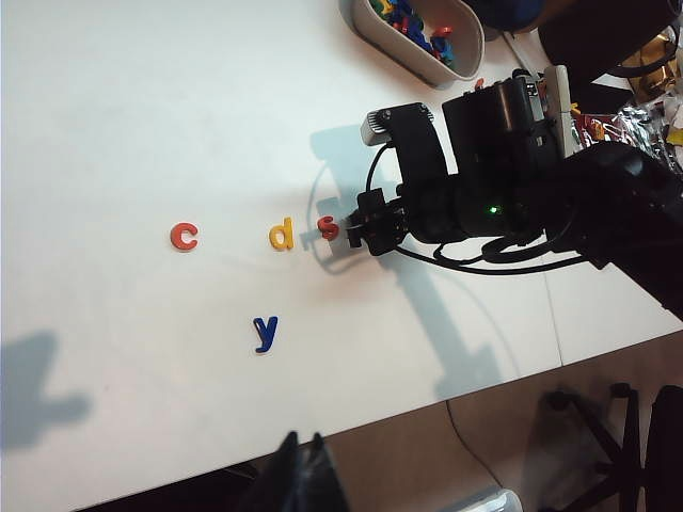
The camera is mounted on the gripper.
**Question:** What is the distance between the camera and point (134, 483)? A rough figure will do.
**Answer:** about 378 mm

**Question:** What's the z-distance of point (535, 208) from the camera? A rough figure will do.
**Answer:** about 323 mm

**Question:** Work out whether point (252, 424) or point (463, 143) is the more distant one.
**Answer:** point (252, 424)

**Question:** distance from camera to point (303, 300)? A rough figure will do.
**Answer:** about 483 mm

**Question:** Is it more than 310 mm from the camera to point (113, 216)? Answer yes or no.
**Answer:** yes

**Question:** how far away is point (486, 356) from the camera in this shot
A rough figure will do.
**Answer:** about 605 mm

